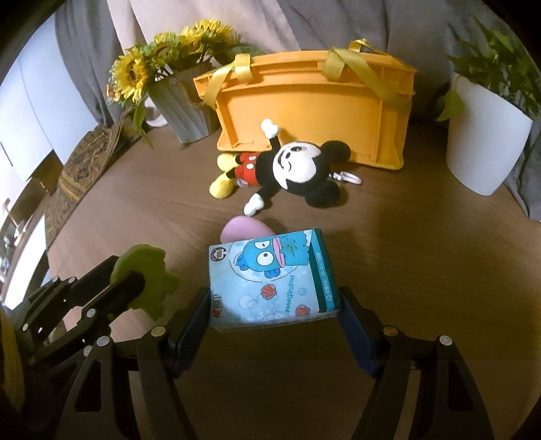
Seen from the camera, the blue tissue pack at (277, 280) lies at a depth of 11 cm.
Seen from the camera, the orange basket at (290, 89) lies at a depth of 20 cm.
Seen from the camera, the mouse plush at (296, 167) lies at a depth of 20 cm.
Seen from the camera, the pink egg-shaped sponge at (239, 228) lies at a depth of 18 cm.
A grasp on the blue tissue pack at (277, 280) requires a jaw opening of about 7 cm.
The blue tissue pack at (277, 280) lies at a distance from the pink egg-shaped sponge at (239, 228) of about 8 cm.
